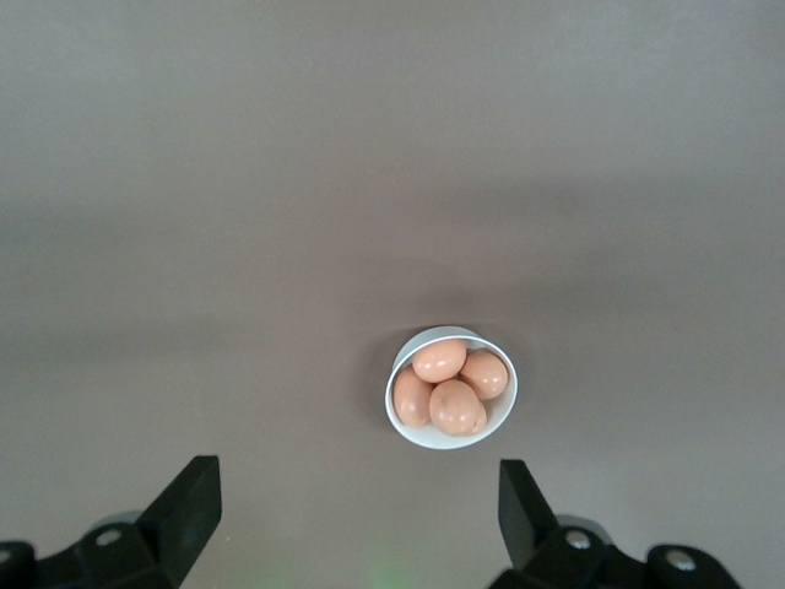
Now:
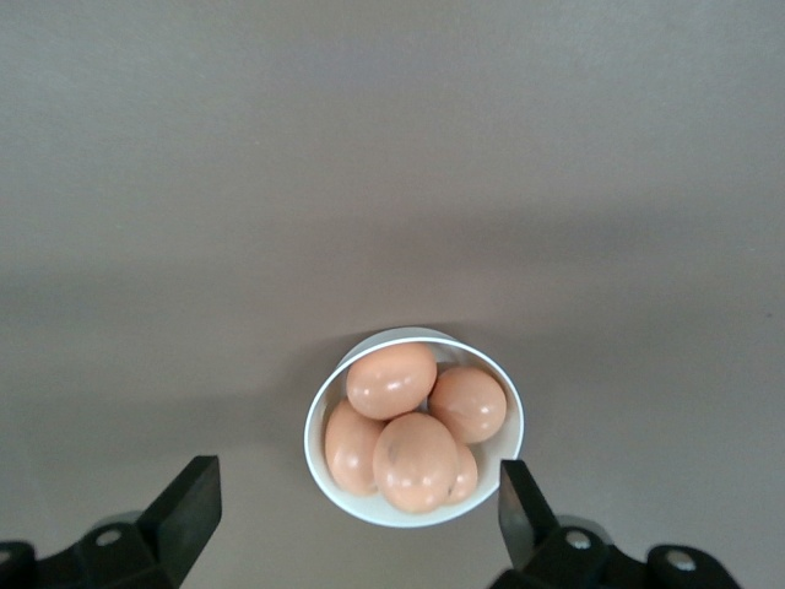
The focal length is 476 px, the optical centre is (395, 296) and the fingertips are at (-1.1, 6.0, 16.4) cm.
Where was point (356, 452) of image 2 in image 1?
[414, 401]
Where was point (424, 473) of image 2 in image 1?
[461, 413]
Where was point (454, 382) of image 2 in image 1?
[476, 362]
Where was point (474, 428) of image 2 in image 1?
[487, 390]
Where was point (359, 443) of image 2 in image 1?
[417, 396]
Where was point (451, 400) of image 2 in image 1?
[474, 373]
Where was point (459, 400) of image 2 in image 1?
[479, 373]
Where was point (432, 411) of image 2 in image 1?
[463, 379]
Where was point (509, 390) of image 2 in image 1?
[510, 369]
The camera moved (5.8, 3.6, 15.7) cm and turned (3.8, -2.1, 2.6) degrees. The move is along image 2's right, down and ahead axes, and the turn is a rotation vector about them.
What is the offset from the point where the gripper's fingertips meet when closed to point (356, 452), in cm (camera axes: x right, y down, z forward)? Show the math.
In image 1: (414, 401)
Lens distortion: small
Without the rotation = (414, 401) rotated by (-3.8, 2.1, -2.6) degrees = (438, 434)
Shift in x = 438 − 356 = 82 px
Pixels from centre = 438 − 395 = 43 px
Depth = (focal length × move right − pixels from centre × move ahead) ÷ shift = (476 × 5.8 − 43 × 15.7) ÷ 82 = (2760.8 − 675.1) ÷ 82 = 2085.7 ÷ 82 = 25.4 cm
Right of the camera = (x − centre x) × depth ÷ focal length = (356 − 395) × 25.4 ÷ 476 = -2.1 cm
Down from the camera = (y − centre y) × depth ÷ focal length = (452 − 296) × 25.4 ÷ 476 = 8.3 cm
Offset = (right, down, depth) − fingertips = (-2.1, 8.3, 25.4) − (-1.1, 6.0, 16.4) = (-1.0, 2.3, 9.0) cm
Would the fingertips close on that exact spot? no
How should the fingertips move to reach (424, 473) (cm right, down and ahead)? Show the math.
In image 1: (461, 413)
Lens distortion: small
Without the rotation = (461, 413) rotated by (-3.8, 2.1, -2.6) degrees = (486, 444)
Shift in x = 486 − 424 = 62 px
Pixels from centre = 486 − 395 = 91 px
Depth = (focal length × move right − pixels from centre × move ahead) ÷ shift = (476 × 5.8 − 91 × 15.7) ÷ 62 = (2760.8 − 1428.7) ÷ 62 = 1332.1 ÷ 62 = 21.5 cm
Right of the camera = (x − centre x) × depth ÷ focal length = (424 − 395) × 21.5 ÷ 476 = 1.3 cm
Down from the camera = (y − centre y) × depth ÷ focal length = (473 − 296) × 21.5 ÷ 476 = 8.0 cm
Offset = (right, down, depth) − fingertips = (1.3, 8.0, 21.5) − (-1.1, 6.0, 16.4) = (2.4, 2.0, 5.1) cm
Would the fingertips close on that exact spot? no
